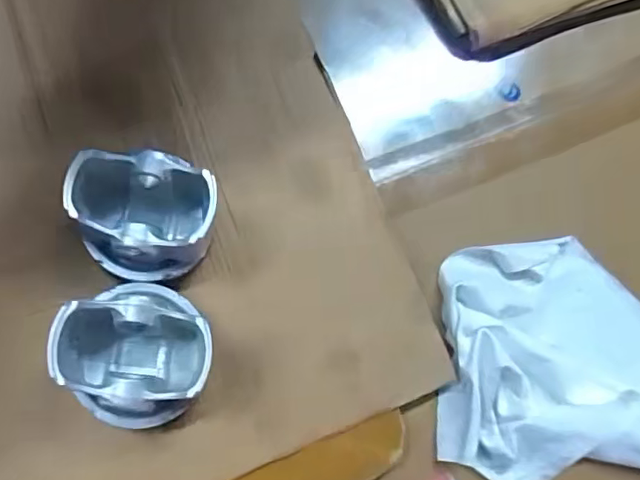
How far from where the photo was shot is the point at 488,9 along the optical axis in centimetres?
43.3

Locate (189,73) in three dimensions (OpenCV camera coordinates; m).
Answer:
(-0.092, -0.117, 0.380)

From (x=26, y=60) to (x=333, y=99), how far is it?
0.687 ft

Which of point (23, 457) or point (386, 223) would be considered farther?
point (386, 223)

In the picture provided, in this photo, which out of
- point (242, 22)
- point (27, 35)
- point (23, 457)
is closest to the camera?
point (23, 457)

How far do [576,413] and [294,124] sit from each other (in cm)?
25.4

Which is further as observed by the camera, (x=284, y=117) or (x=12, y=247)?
(x=284, y=117)

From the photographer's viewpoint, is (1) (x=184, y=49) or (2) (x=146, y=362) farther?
(1) (x=184, y=49)

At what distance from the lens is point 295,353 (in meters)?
0.34

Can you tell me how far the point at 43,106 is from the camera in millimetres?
342

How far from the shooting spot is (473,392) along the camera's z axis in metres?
0.34

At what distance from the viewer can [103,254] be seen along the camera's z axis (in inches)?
11.98

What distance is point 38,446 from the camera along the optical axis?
29.2 centimetres

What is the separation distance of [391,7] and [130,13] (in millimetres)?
199

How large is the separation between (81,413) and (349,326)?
6.72 inches

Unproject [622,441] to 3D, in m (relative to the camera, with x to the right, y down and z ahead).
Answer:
(0.178, 0.122, 0.360)

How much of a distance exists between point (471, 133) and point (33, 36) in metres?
0.32

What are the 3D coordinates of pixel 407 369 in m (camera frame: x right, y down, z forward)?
(0.052, 0.079, 0.346)

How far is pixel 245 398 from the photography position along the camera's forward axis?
32.0cm

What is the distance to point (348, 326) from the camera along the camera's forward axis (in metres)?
0.35

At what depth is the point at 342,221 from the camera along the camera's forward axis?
0.37m

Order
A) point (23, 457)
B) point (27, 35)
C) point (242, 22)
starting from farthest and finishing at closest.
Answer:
point (242, 22), point (27, 35), point (23, 457)

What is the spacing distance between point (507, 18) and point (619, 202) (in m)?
0.18
